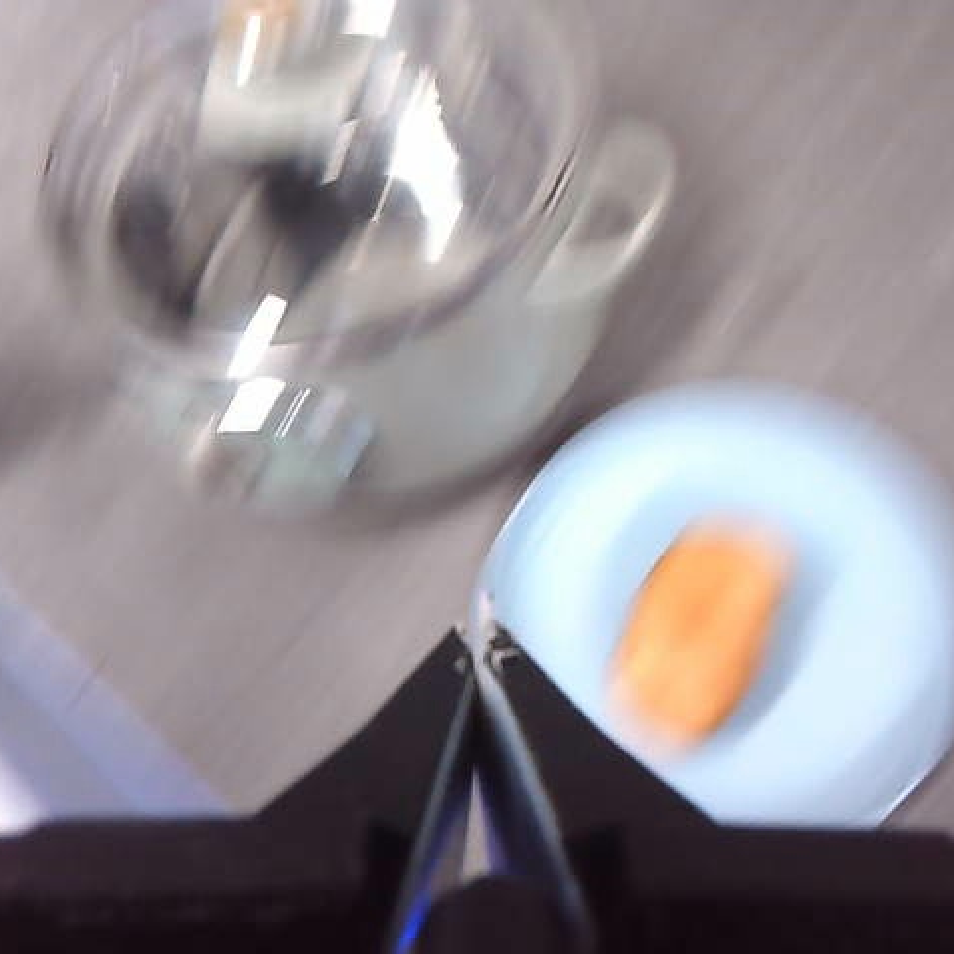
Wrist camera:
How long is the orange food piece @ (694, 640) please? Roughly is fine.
Approximately 88 mm.
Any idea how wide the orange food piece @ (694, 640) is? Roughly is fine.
Approximately 52 mm.
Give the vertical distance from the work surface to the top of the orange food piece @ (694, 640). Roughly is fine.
Approximately 56 mm.
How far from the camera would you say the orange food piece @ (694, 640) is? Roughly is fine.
Approximately 344 mm.
